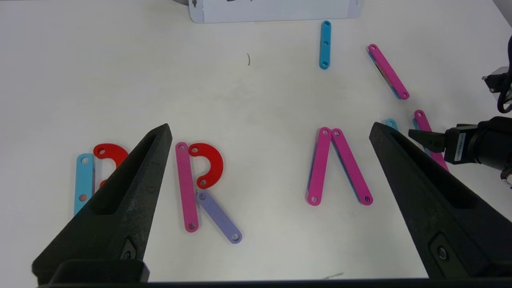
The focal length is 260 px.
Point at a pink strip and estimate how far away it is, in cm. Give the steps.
Pixel: (353, 170)
Endpoints: (333, 129), (368, 205)
Size in pixels = sqrt((368 - 333)^2 + (205 - 129)^2) = 84 px
Physical size ≈ 13.1 cm
Depth = focal length * physical size / size in pixels = 260 * 13.1 / 84 = 40.5 cm
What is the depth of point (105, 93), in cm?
40.7
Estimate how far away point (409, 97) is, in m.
0.503
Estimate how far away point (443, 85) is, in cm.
53.2
